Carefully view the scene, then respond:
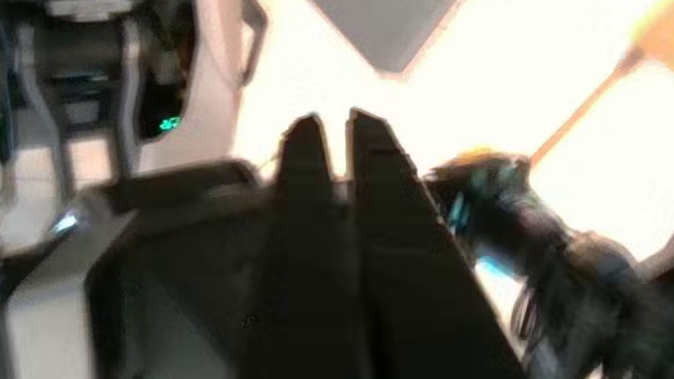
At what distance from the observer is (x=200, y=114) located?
36.47 inches

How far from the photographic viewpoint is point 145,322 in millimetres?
428

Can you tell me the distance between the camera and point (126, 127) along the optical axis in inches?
33.38

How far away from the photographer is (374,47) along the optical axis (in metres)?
0.244

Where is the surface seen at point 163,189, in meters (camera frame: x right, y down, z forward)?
(-0.169, 0.000, 0.537)

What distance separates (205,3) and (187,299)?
0.497 metres

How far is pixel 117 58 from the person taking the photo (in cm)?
78.1

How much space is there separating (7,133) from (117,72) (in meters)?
0.180

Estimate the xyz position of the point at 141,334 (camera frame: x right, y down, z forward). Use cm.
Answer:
(-15.5, 11.4, 43.9)

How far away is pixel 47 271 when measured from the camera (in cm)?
38.3

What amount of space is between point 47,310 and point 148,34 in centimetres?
50.9

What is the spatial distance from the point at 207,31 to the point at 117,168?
272 millimetres

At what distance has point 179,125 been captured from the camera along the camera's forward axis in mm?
927

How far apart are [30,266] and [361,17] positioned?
0.295 meters

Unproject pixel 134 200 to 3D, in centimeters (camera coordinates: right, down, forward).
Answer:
(-18.9, 1.1, 51.3)

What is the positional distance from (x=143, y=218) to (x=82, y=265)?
0.068 metres

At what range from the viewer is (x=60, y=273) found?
1.255 ft

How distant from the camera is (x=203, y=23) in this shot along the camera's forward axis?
2.572ft
